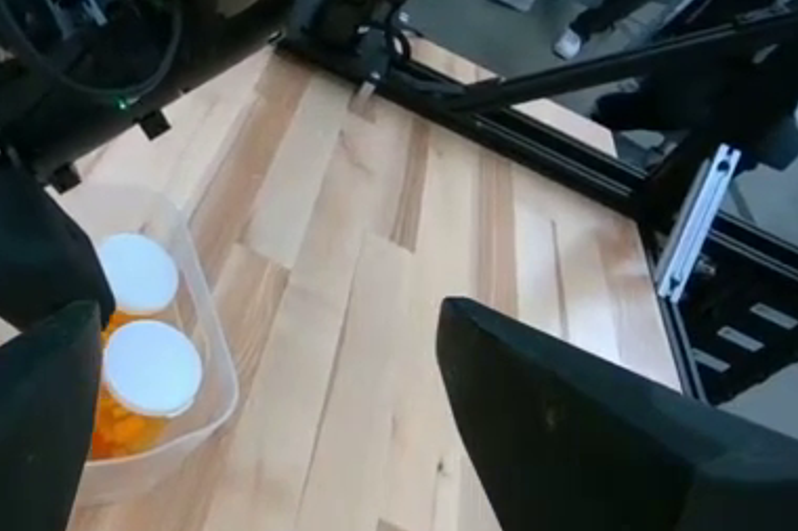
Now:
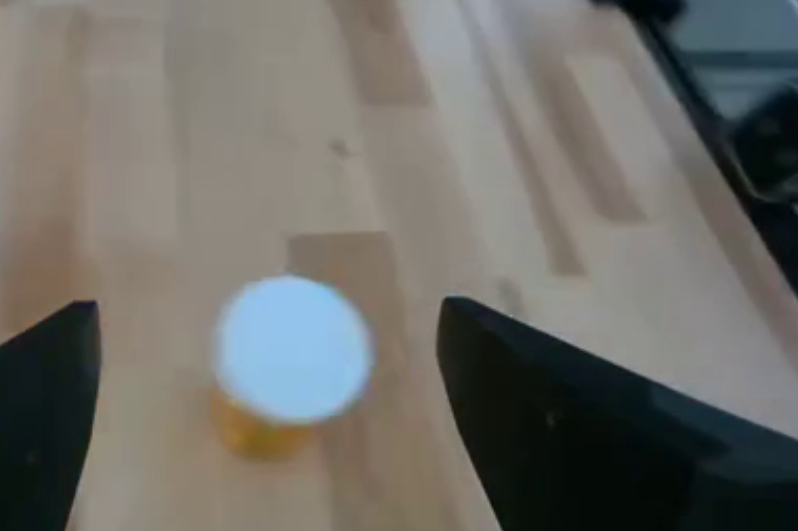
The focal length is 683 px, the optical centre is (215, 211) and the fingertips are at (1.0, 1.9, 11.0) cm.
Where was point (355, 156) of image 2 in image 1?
[450, 478]
